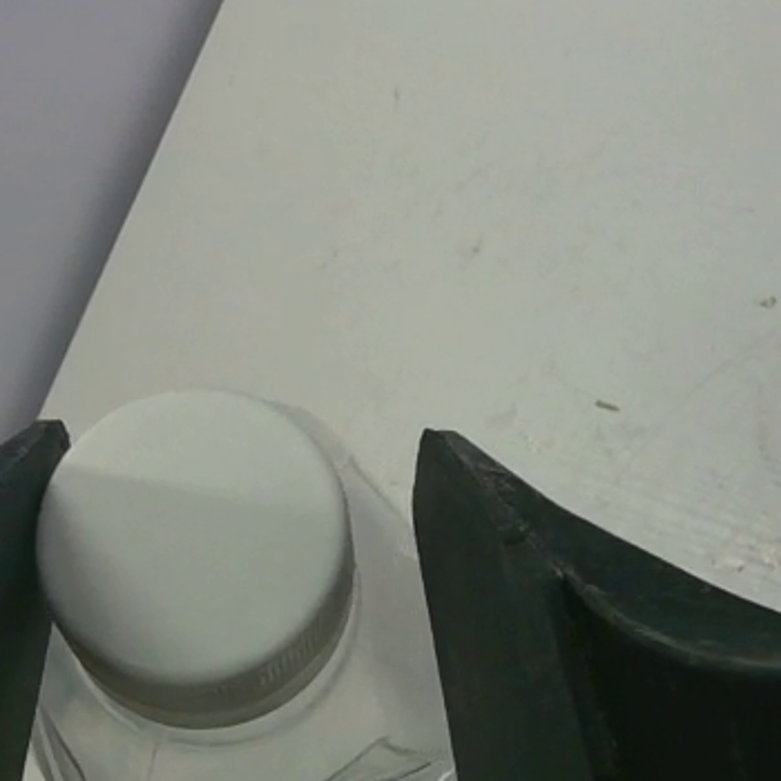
Query: Could a parallel gripper set to 9 centimetres close around the white cap? Reply YES or NO.
Result: YES
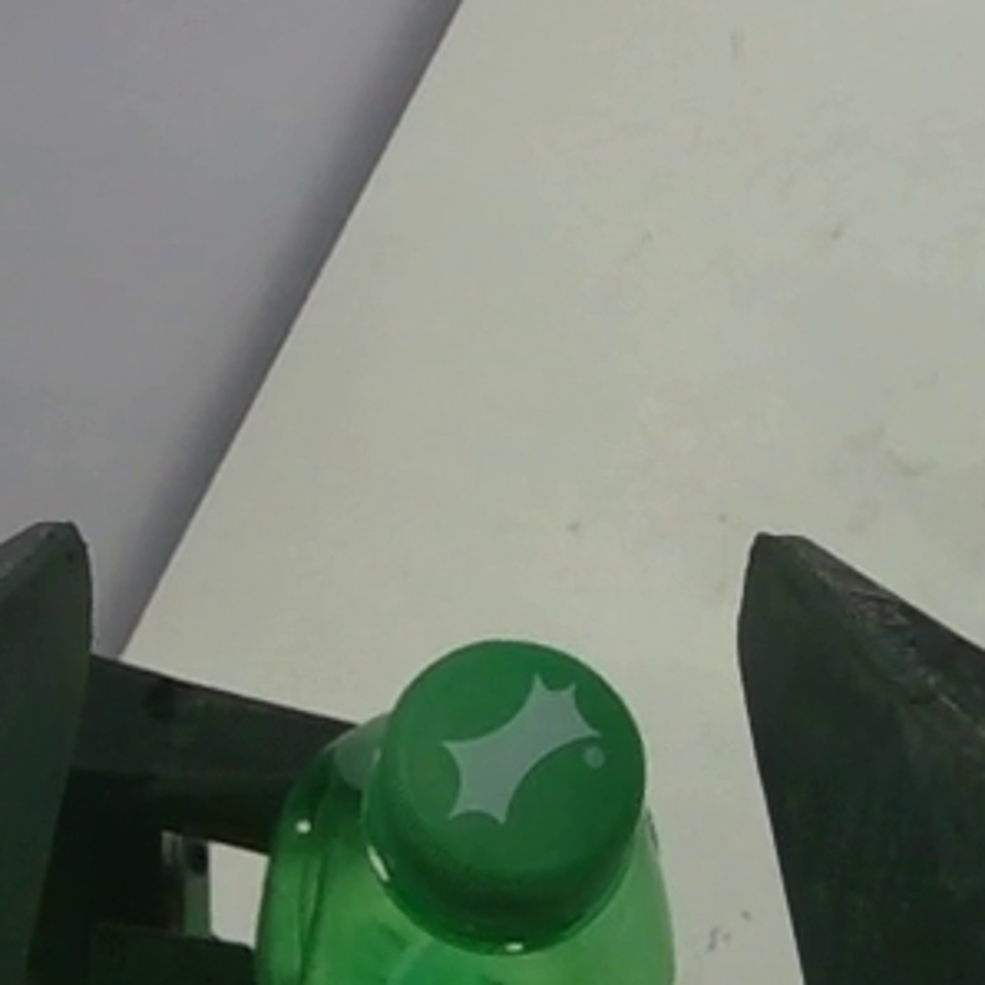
Query: Could a parallel gripper set to 1 centimetre close around the green cap? Reply YES or NO.
Result: NO
